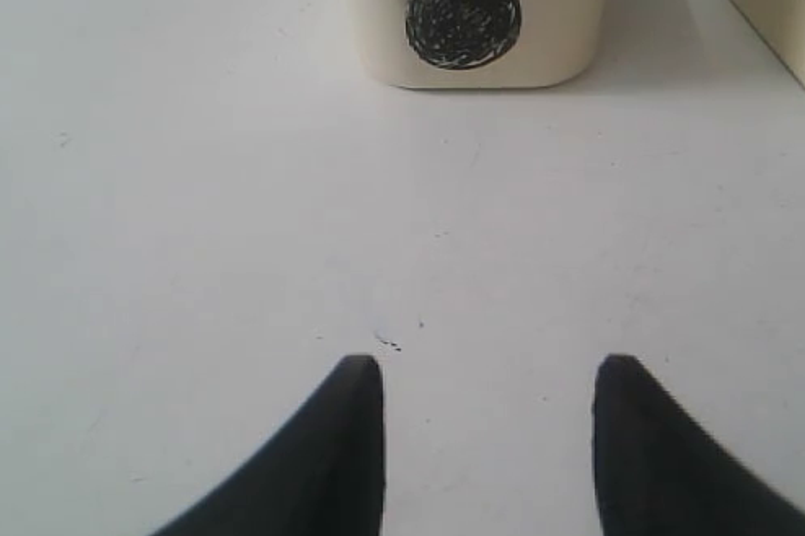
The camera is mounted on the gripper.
gripper axis vs the circle bin at column 442, row 18: inside 0.05 m?
Yes

What is the depth gap between the gripper fingertips and the circle bin at column 442, row 18, along the approach direction only in meters? Leave out the unit.
0.367

